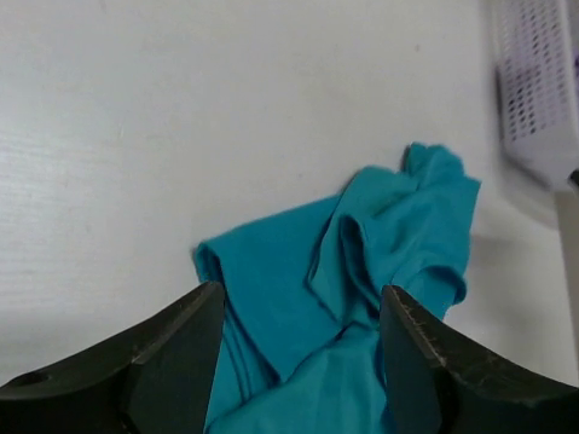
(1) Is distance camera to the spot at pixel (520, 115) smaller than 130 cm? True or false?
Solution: True
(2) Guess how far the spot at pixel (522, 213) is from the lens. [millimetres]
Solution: 638 mm
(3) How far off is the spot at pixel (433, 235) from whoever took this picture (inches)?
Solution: 16.1 in
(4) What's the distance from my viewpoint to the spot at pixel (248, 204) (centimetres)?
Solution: 31.3 cm
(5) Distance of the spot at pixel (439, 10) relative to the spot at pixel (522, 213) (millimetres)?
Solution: 290 mm
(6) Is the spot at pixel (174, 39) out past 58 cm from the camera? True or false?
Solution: False
